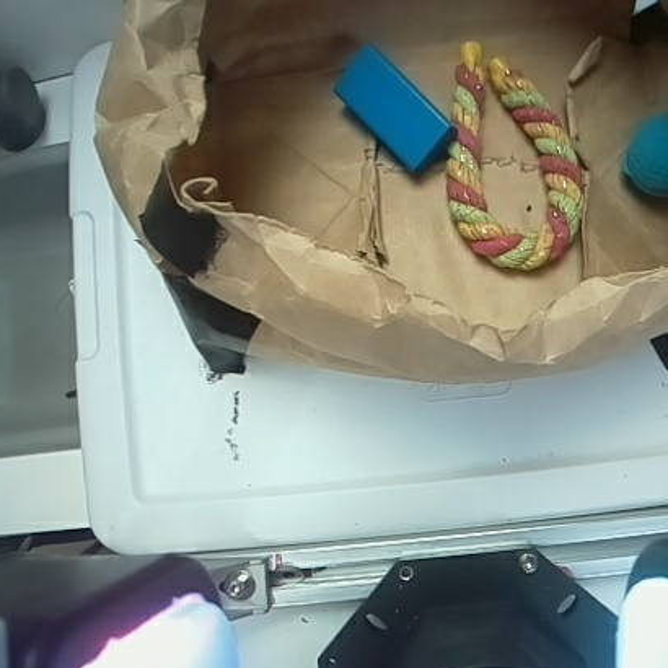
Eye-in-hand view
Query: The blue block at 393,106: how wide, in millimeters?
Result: 29 millimeters
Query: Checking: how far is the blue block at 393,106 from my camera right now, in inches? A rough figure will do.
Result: 10 inches
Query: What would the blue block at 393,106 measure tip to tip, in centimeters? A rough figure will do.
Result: 6 centimeters
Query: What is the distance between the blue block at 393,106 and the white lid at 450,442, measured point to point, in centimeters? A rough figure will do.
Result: 17 centimeters
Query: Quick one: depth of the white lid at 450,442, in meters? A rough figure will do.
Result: 0.27 meters
